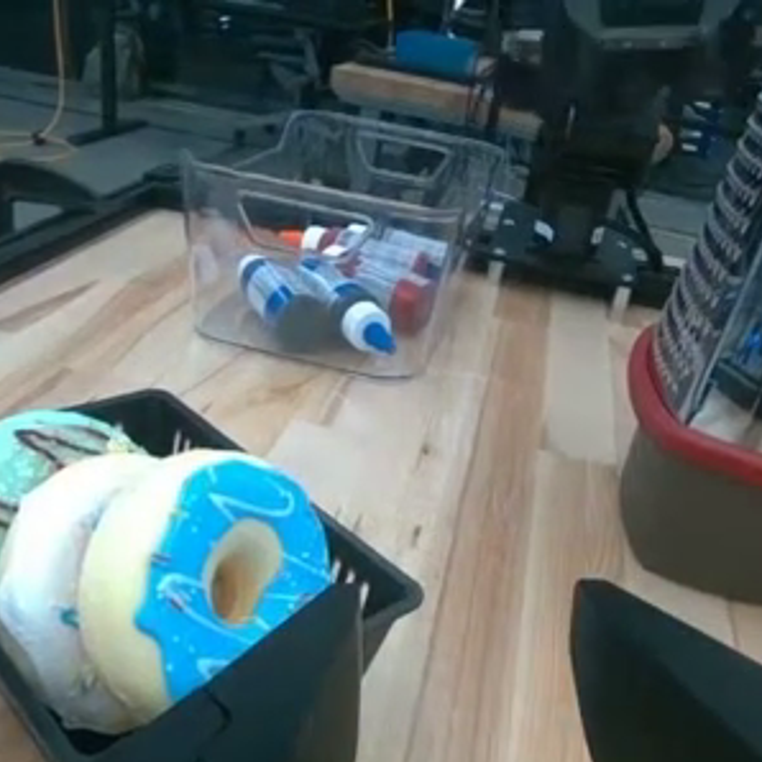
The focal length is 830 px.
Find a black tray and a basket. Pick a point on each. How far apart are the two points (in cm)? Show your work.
Black tray: pixel (149, 412), depth ≈ 32.0 cm
Basket: pixel (349, 208), depth ≈ 46.4 cm
Offset across the image ≈ 14.2 cm
Depth offset = 46.4 - 32.0 = 14.4 cm
Straight-line distance = √(offset across the image² + depth offset²) = √(14.2² + 14.4²) = 20.2 cm
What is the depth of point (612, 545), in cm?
38.7
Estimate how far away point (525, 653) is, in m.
0.32
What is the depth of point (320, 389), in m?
0.48
